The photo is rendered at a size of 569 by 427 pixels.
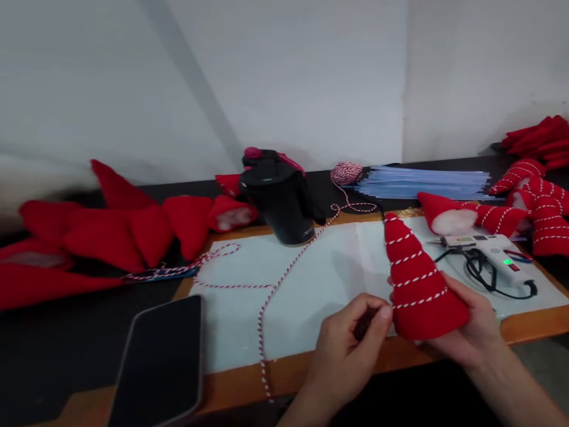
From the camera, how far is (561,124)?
0.452 meters

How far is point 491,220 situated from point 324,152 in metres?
0.474

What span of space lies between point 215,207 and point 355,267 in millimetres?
320

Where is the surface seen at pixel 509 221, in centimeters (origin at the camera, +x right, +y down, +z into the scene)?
(37.0, 2.7, 32.8)

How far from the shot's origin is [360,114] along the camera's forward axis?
56.8 centimetres

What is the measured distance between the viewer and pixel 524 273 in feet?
0.911

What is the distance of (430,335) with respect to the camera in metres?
0.219

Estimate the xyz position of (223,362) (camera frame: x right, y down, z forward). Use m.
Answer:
(-0.061, 0.228, 0.362)

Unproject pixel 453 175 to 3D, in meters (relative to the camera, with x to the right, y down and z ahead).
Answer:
(0.416, -0.123, 0.535)

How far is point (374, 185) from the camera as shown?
1.914 ft

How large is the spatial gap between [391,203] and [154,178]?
66.9cm

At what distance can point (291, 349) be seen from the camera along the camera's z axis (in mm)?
341

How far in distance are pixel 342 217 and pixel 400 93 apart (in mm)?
419

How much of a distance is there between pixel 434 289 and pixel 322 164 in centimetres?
55.3

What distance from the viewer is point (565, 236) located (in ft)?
0.902

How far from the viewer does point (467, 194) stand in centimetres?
47.5

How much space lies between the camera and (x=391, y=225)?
259 mm
